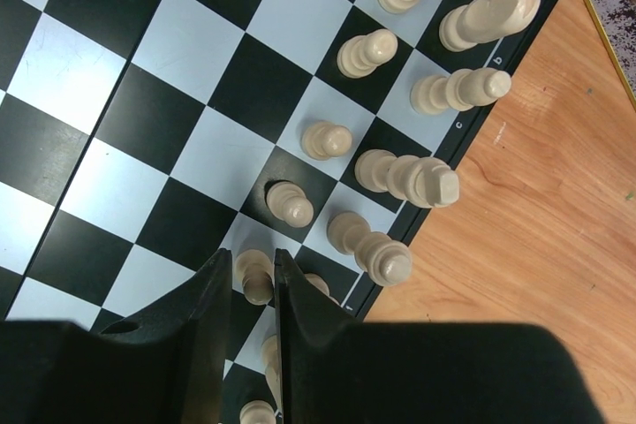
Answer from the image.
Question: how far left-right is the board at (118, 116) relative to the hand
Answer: Looks like 5.1 centimeters left.

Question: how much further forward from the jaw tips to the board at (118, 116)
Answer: Roughly 3.8 centimeters ahead of the tips.

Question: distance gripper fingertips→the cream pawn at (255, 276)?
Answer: 0.7 centimeters away.

